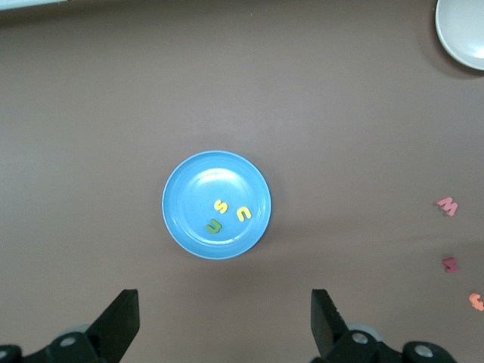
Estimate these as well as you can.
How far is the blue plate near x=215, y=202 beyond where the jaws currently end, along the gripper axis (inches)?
Approx. 15.2 in.
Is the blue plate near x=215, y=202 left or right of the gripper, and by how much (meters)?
Close to 0.044 m left.
